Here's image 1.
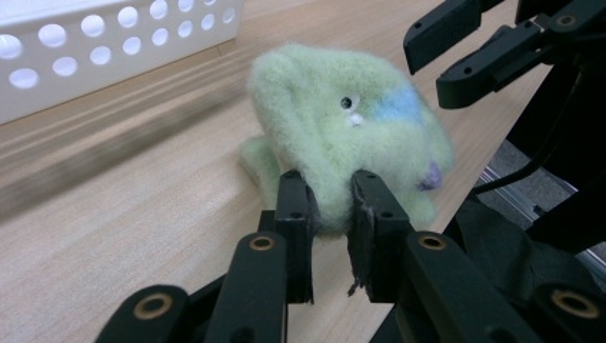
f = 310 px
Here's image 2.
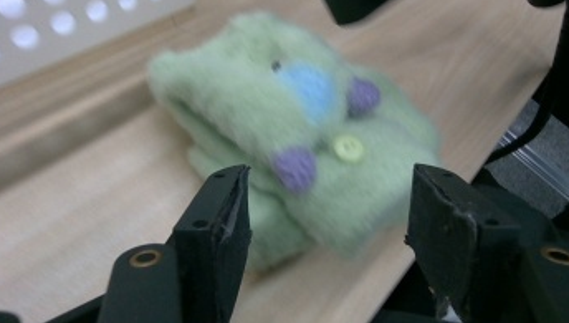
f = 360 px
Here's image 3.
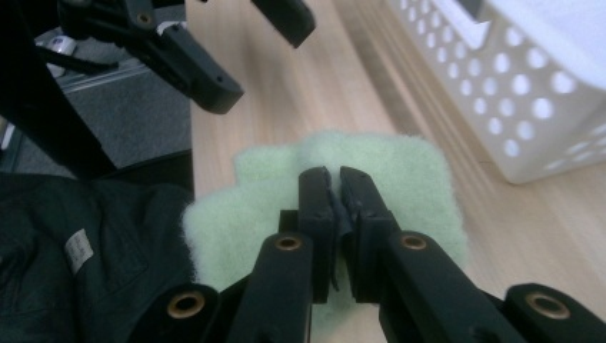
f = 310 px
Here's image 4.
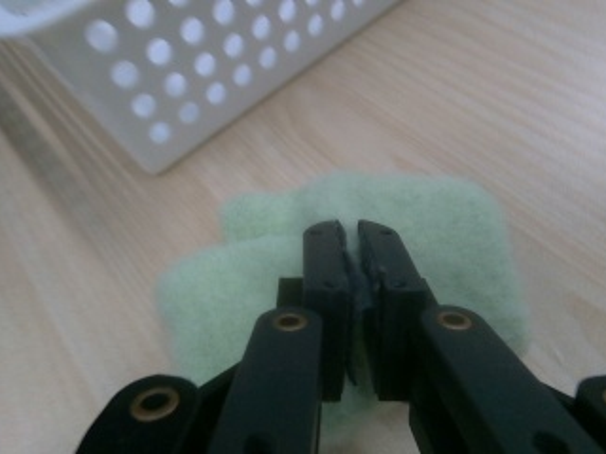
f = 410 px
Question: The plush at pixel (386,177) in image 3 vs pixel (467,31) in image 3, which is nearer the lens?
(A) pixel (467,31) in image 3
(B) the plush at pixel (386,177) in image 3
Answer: (B)

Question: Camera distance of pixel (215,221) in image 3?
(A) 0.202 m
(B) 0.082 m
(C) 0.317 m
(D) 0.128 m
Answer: (D)

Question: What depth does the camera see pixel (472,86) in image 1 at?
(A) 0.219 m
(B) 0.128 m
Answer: (B)

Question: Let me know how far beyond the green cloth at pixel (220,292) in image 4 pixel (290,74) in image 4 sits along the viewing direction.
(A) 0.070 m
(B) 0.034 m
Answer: (A)

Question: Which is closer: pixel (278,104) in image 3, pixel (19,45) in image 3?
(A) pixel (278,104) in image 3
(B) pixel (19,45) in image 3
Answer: (A)

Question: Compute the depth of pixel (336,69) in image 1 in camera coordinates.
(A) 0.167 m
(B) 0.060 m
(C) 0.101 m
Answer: (C)

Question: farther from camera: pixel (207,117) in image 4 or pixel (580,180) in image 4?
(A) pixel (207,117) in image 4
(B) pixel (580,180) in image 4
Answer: (A)

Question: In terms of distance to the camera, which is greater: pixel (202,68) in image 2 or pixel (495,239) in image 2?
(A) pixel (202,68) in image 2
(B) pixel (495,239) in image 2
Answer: (A)

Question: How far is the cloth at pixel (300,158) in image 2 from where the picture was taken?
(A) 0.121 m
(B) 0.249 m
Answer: (A)

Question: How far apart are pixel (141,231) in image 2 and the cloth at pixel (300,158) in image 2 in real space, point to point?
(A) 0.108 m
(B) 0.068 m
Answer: (B)

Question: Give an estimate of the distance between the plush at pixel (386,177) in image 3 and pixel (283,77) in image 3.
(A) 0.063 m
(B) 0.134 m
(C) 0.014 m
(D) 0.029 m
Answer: (B)

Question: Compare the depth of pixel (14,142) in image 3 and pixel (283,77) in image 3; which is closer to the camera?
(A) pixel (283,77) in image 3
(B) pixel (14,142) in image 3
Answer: (A)

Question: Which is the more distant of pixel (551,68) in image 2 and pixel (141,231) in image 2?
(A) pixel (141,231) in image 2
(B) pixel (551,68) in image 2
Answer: (B)

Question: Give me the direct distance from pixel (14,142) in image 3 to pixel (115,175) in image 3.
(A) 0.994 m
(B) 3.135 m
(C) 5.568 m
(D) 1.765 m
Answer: (A)

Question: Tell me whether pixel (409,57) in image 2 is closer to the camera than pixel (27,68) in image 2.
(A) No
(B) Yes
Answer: (A)

